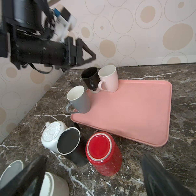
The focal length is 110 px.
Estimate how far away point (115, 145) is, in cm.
29.0
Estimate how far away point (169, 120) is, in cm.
33.6
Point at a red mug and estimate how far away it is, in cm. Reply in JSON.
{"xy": [103, 152], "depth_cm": 27.3}
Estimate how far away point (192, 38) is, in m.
0.45
